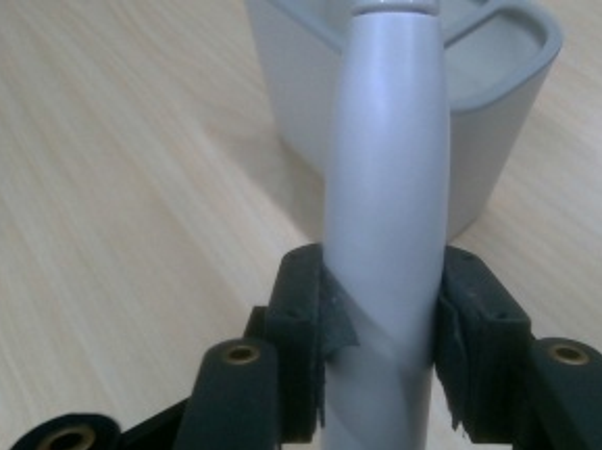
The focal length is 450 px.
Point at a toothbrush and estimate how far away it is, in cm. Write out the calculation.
Position in the image: (384, 209)
Edges: (323, 248), (442, 252)
Span in pixels = sqrt((442 - 323)^2 + (252 - 248)^2) = 119 px
True span: about 2.3 cm
Depth = focal length * true span / span in pixels = 450 * 2.3 / 119 = 8.7 cm
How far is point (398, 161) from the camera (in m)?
0.081
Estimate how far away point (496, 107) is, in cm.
16.8
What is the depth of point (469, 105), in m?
0.160
